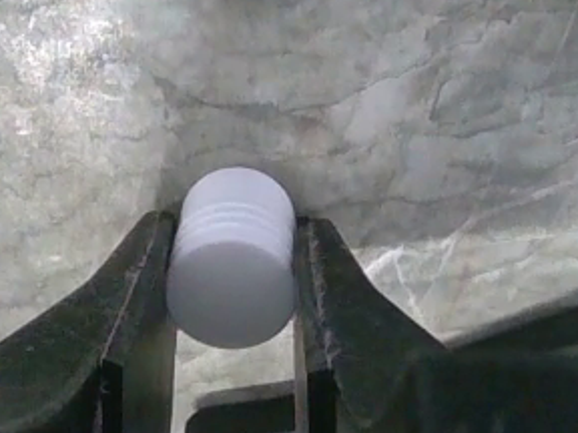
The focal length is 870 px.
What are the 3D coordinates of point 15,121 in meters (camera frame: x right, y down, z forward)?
(-0.045, -0.016, 0.140)

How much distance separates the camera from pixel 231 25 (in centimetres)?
13.2

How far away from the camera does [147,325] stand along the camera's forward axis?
0.324 feet

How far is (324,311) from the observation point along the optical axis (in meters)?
0.099

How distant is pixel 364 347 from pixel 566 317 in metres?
0.087

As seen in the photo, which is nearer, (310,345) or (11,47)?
(310,345)

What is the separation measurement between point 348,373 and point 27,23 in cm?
8.0

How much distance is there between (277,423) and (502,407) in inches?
5.58

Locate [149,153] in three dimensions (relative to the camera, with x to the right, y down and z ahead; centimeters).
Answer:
(-2.3, -1.1, 14.4)

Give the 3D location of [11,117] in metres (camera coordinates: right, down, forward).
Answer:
(-0.045, -0.016, 0.140)

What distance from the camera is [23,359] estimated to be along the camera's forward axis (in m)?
0.087

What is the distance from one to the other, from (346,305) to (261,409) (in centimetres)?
8.0

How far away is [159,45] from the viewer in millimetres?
133

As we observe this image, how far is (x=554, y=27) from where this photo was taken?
13.3cm

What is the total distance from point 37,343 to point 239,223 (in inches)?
1.75

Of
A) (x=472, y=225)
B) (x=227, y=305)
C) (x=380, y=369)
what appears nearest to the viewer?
(x=380, y=369)

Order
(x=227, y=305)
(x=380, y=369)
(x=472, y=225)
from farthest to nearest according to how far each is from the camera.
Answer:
(x=472, y=225)
(x=227, y=305)
(x=380, y=369)

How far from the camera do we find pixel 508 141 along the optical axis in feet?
0.473

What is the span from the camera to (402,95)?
0.139 meters

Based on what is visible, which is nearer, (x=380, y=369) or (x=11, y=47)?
(x=380, y=369)

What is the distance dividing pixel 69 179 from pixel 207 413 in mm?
58

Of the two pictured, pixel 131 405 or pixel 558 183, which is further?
pixel 558 183

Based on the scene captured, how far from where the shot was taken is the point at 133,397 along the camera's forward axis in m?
0.090
